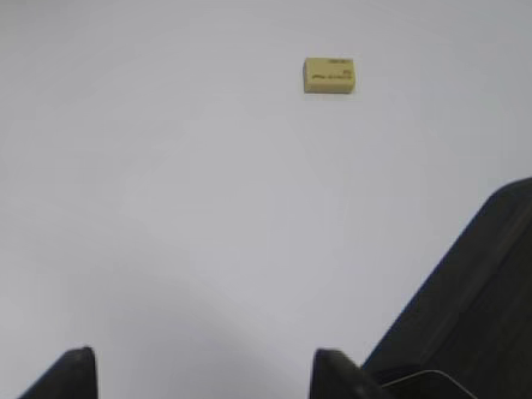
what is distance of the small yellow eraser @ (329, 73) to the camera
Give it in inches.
about 15.1 inches
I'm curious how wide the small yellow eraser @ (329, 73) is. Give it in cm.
about 3.3 centimeters
